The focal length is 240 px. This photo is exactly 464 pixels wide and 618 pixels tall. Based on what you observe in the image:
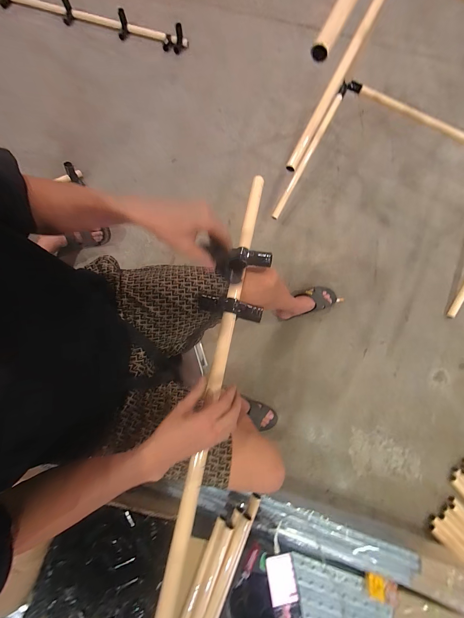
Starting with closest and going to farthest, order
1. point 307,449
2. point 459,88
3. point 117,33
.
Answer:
point 307,449 → point 117,33 → point 459,88

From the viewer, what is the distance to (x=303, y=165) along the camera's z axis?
3.471 feet

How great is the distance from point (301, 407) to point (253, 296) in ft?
1.975

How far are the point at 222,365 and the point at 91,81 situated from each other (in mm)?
1523

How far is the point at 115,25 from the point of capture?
1.192m

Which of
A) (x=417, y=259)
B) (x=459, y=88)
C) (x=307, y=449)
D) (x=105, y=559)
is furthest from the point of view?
(x=459, y=88)

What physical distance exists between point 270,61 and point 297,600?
2.080 m

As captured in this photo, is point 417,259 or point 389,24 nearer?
point 417,259

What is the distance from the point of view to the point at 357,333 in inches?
39.76

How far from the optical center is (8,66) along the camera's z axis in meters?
1.216

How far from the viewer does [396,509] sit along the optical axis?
857 millimetres

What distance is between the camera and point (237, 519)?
2.090 ft

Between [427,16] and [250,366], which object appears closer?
[250,366]

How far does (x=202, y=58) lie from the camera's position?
1.239 m

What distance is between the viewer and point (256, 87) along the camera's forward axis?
46.31 inches

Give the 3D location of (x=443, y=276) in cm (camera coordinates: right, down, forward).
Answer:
(88.1, -13.4, 101.8)

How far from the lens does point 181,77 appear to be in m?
1.207

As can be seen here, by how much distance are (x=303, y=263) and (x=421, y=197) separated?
63.2 centimetres

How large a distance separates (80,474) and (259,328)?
0.723 meters

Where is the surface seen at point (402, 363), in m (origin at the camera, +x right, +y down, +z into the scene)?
(0.695, 0.223, 0.997)

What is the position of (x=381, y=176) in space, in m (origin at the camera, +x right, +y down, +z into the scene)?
(0.735, -0.655, 1.205)

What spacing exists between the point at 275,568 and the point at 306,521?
14.0cm

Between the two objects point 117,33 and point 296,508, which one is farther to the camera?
point 117,33
